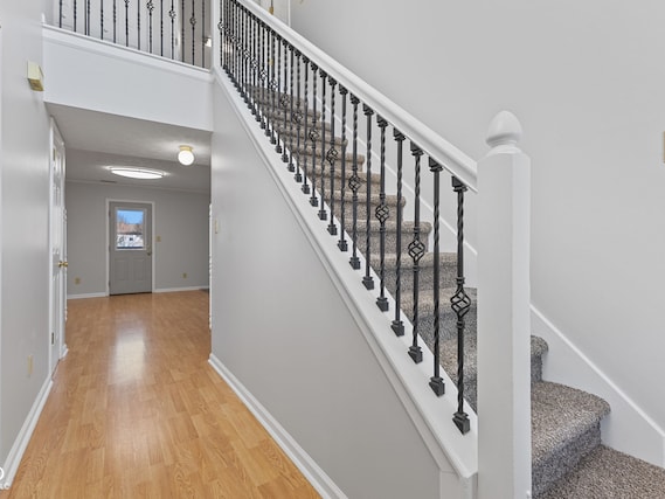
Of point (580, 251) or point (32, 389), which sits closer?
point (580, 251)

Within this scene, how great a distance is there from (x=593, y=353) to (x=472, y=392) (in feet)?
2.15

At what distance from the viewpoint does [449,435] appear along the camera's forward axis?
3.19 feet

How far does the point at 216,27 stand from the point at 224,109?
39.4 inches

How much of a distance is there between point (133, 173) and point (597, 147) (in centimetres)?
582

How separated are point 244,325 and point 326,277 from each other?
1.11 metres

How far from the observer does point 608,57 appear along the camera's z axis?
1436 millimetres

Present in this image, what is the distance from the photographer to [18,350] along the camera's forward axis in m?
1.73

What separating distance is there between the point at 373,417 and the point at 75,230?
7.33 m

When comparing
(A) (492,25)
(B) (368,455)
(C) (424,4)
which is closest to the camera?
(B) (368,455)

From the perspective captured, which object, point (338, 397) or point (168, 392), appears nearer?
point (338, 397)

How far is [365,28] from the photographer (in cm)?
280

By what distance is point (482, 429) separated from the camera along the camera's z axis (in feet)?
3.01

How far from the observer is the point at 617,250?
1.43 metres

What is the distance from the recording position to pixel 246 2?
2.53 meters

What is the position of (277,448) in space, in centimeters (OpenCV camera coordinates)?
(-30, 108, 181)

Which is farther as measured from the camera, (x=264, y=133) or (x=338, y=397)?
(x=264, y=133)

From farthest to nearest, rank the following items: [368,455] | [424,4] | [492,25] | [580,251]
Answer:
[424,4] > [492,25] > [580,251] > [368,455]

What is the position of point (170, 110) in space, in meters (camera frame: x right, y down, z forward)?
(-1.37, -1.17, 2.81)

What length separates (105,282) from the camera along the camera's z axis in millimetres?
6680

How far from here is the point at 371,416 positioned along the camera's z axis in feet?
4.01

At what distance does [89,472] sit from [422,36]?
3.17m

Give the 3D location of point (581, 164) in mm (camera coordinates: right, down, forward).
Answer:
(1129, -387, 1528)
